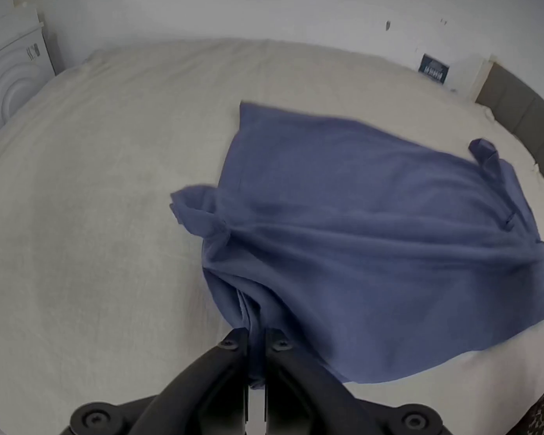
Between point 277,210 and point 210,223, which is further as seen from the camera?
point 277,210

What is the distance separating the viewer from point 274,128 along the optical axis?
25.4 cm

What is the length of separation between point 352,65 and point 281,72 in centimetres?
28.7

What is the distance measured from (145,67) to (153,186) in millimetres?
462

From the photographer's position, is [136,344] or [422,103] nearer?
[136,344]

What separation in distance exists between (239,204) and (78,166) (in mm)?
222

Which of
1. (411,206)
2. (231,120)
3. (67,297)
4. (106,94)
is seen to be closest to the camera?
(67,297)

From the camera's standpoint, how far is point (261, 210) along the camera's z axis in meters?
0.183

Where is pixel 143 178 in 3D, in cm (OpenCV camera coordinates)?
(-12.8, -4.1, 19.8)

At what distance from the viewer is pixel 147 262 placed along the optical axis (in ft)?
0.497

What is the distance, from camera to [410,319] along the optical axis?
141 millimetres

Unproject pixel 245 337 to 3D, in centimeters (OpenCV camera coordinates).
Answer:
(-1.2, 5.5, 9.1)

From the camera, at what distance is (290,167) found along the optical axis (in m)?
0.221

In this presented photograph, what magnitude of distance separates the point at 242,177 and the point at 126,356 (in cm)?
18.0

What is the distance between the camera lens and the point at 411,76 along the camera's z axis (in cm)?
62.9

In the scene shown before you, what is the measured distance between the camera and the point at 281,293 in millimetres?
129

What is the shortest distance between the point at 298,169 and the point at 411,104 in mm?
416

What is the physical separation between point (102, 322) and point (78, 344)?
0.030 metres

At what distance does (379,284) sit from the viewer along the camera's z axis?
0.505ft

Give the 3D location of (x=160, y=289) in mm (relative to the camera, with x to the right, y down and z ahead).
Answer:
(-81, 52, 141)

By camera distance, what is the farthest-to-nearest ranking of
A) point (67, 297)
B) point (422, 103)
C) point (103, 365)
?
point (422, 103) → point (67, 297) → point (103, 365)

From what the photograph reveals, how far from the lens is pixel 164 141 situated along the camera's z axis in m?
0.231

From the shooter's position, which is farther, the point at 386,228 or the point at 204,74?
the point at 204,74
